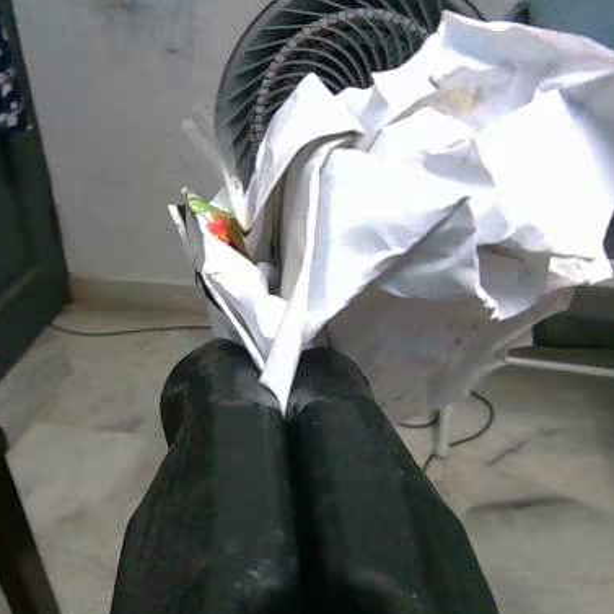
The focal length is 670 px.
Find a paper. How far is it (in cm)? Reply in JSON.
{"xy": [430, 210], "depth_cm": 9.4}
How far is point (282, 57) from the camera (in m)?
0.570
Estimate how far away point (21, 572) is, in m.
0.725
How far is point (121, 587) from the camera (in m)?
0.061
